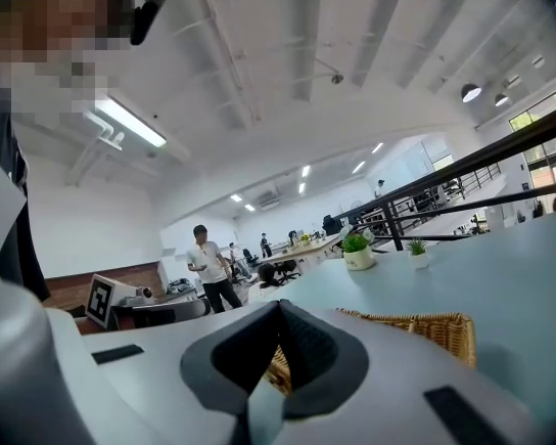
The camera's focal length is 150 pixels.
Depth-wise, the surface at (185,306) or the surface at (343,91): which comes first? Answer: surface at (185,306)
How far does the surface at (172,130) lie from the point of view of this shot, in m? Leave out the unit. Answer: 2.18
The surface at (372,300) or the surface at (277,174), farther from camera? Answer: surface at (277,174)
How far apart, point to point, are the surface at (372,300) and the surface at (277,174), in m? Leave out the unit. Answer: 2.71
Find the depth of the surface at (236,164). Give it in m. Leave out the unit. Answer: 2.86
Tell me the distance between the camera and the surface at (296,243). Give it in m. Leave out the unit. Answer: 2.60
